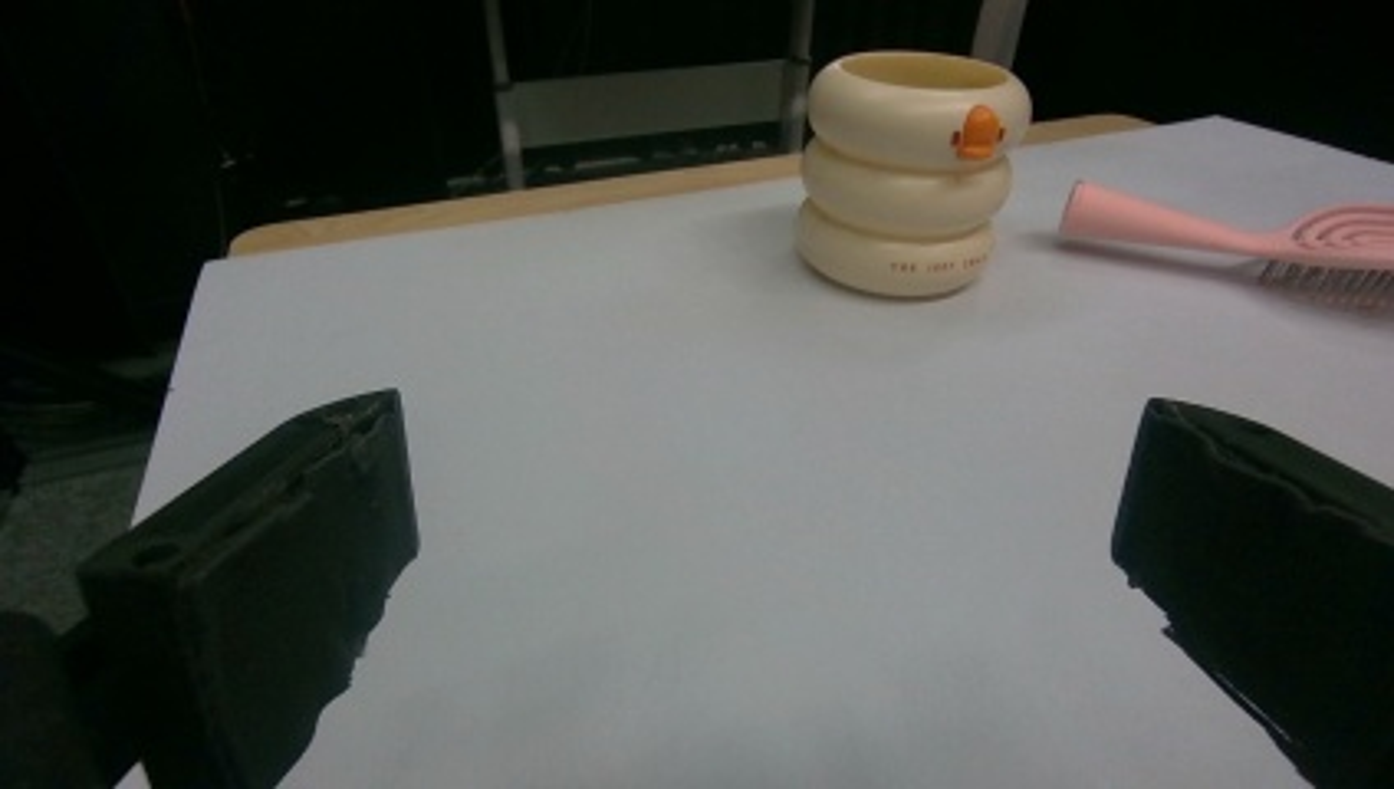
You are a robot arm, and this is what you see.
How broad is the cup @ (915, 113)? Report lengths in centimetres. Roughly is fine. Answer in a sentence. Side to side, the width of the cup @ (915, 113) is about 10cm.
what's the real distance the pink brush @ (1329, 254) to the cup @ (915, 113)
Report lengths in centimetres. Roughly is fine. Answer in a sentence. Measured in 3D, the distance from the pink brush @ (1329, 254) to the cup @ (915, 113) is 23cm.
